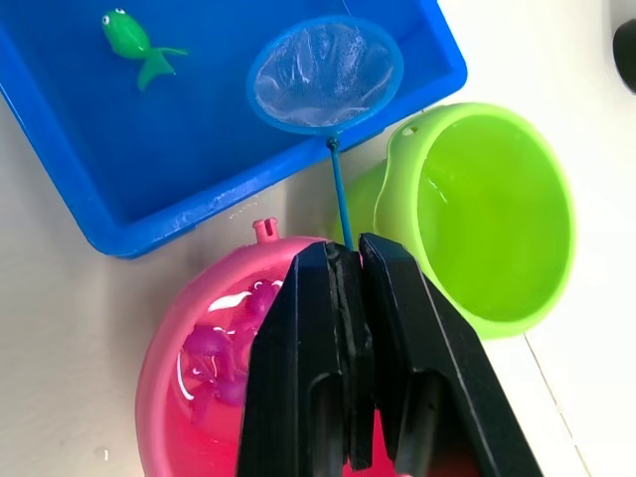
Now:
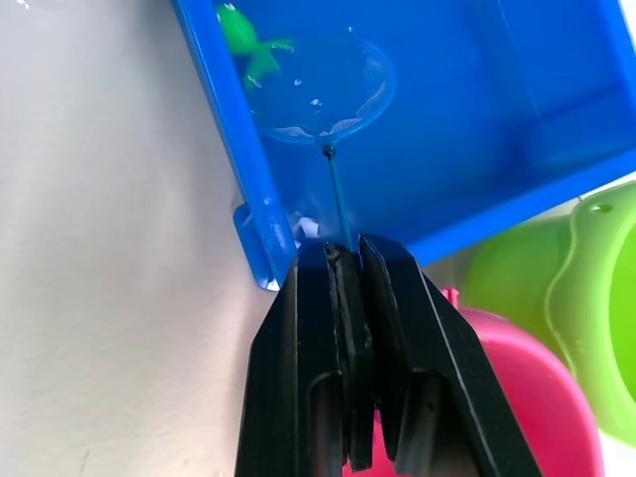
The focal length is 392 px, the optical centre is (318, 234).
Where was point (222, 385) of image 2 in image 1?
[90, 359]
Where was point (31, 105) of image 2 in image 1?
out of view
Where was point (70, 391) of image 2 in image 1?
out of view
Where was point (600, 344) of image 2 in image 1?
[420, 249]
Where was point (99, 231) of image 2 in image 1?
out of view
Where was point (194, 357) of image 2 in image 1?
[54, 337]
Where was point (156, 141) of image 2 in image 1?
out of view
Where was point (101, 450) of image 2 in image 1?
out of view
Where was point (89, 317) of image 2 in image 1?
out of view
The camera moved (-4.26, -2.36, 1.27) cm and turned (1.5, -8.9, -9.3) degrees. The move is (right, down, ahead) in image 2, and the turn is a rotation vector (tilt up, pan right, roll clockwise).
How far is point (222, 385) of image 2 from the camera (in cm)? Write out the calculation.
Match in image 1: (90, 359)
Lens distortion: small
With the camera's turn undone = (90, 359) rotated by (-1.5, 8.9, 9.3) degrees = (148, 329)
Parallax in x = 148 - 222 = -74 px
Pixels from centre = 148 - 318 = -170 px
Depth = (focal length * move right - pixels from centre * move ahead) / parallax = (392 * (-4.26) - (-170) * 1.27) / (-74) = (-1669.92 - (-215.9)) / (-74) = -1454.02 / (-74) = 19.6 cm
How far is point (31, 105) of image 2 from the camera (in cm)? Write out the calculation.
Match in image 1: out of view, so can't triangulate
Depth by eye ≈ 17.9 cm
